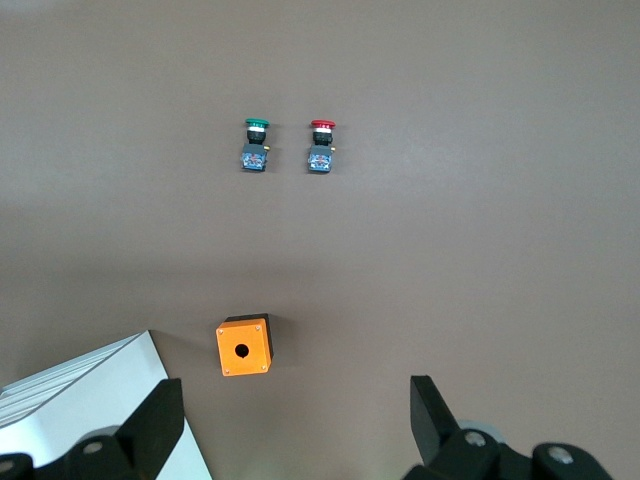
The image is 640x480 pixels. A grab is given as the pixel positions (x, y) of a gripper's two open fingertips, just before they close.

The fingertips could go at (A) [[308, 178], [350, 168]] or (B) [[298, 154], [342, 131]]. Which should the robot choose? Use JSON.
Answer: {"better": "B", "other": "slips"}

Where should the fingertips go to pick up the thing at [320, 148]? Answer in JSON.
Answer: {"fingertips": [[304, 146], [339, 148]]}

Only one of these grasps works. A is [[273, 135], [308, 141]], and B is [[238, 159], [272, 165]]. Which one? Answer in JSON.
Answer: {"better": "B", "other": "misses"}

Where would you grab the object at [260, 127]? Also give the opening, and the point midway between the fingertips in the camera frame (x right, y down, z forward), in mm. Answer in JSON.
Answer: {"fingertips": [[241, 143], [276, 148]], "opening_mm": 57, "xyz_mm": [-101, -153, 620]}

